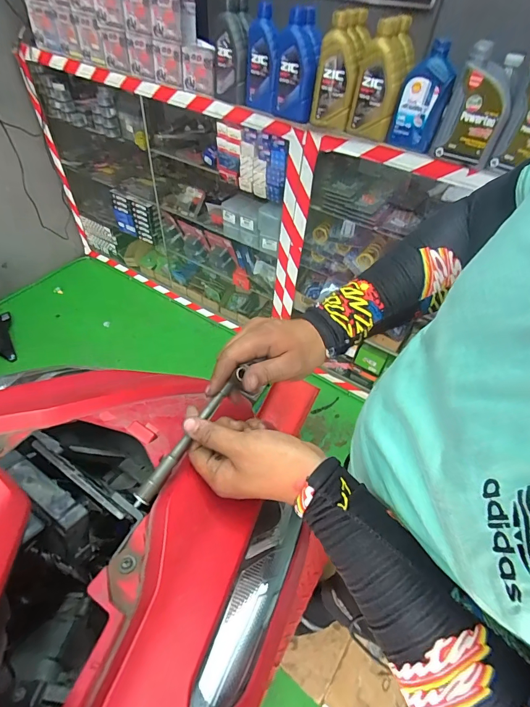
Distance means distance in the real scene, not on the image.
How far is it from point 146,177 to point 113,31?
0.572 meters

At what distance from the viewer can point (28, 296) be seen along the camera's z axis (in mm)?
2035

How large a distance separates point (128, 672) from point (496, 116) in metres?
1.166

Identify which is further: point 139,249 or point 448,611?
point 139,249

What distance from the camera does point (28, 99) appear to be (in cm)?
166.2

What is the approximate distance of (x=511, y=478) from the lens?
0.613 ft

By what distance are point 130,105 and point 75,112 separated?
437mm

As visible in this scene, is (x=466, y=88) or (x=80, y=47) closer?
(x=466, y=88)

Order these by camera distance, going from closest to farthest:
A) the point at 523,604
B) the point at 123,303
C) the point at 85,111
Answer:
1. the point at 523,604
2. the point at 85,111
3. the point at 123,303

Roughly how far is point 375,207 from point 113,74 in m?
1.137

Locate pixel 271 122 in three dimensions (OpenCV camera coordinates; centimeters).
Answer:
(2.1, -73.6, 113.8)

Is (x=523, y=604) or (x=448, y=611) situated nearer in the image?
(x=523, y=604)

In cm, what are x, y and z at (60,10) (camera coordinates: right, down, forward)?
(-79.6, -133.2, 139.1)

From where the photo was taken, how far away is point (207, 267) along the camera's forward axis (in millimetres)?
1838

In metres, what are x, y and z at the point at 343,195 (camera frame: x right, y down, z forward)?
(0.262, -0.524, 1.188)

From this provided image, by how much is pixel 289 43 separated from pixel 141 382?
1.072 meters

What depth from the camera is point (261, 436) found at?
0.321 meters

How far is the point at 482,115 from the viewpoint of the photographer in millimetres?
847

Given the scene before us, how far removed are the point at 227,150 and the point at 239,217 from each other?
241mm

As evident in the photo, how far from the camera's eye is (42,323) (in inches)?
75.85

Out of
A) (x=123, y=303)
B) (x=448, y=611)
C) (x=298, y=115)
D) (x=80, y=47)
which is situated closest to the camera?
(x=448, y=611)

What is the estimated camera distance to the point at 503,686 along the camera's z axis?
0.237 meters

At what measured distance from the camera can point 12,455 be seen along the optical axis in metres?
0.295
